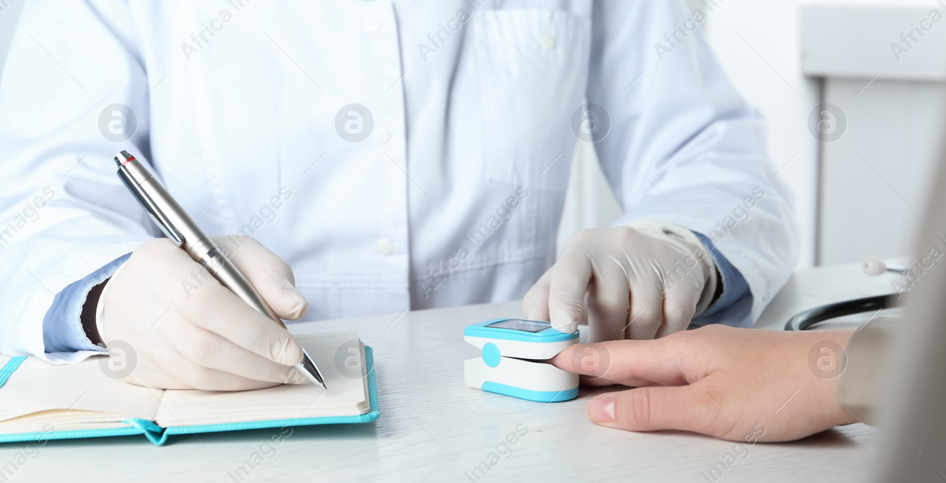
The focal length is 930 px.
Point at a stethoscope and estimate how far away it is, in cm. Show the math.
Position in the image: (849, 304)
Endpoints: (786, 329), (908, 271)
Span in the image = √((908 - 786)² + (329 - 271)²) = 135 px
Real span ≈ 7.7 cm
Distance from the camera = focal length × real span / span in the image = 930 × 7.7 / 135 = 53.0 cm
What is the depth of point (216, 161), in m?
0.608
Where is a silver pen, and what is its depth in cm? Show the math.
Position in the image: (197, 241)
Endpoints: (116, 156), (324, 386)
Span in the image = √((324 - 116)² + (386 - 156)²) = 310 px
Real span ≈ 13.7 cm
Distance from the camera = focal length × real span / span in the image = 930 × 13.7 / 310 = 41.1 cm
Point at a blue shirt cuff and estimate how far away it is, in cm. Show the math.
Position in the image: (72, 312)
Endpoints: (49, 353), (126, 254)
Span in the image = √((126 - 49)² + (353 - 254)²) = 125 px
Real span ≈ 6.2 cm
Distance from the camera = focal length × real span / span in the image = 930 × 6.2 / 125 = 46.1 cm
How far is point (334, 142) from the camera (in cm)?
60.8
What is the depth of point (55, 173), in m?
0.547
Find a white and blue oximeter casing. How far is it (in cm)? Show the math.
Position in the image: (517, 361)
Endpoints: (463, 339), (577, 378)
Span in the image = √((577 - 463)² + (378 - 339)²) = 120 px
Real span ≈ 5.2 cm
Distance from the camera = focal length × real span / span in the image = 930 × 5.2 / 120 = 40.3 cm
